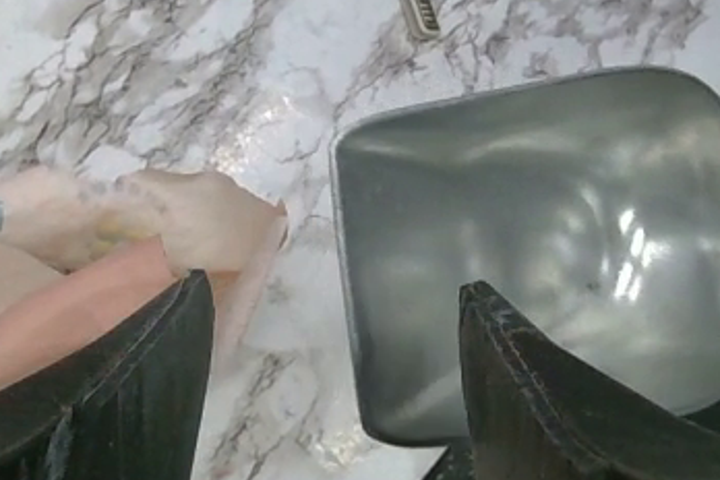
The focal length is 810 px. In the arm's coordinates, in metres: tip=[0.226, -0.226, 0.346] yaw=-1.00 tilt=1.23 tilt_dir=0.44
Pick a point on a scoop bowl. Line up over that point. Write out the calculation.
Scoop bowl: at (570, 226)
Going straight down, the gripper lands at: (152, 416)
Error right in the image: about 0.073 m
Error up in the image: about 0.029 m
Image right, in the arm's axes = (cos(yaw), sin(yaw)) = (cos(-1.00), sin(-1.00)) = (0.540, -0.841)
Image up, in the arm's axes = (-sin(yaw), cos(yaw)) = (0.841, 0.540)
Move = error right * image right + error up * image up = 0.073 * (0.540, -0.841) + 0.029 * (0.841, 0.540) = (0.064, -0.046) m
Target = tip + move = (0.226, -0.226) + (0.064, -0.046) = (0.290, -0.272) m
Length of the move = sqrt(0.064^2 + (-0.046)^2) = 0.079 m
Lined up before moving (within 0.02 m)? 0.079 >= 0.02, so no
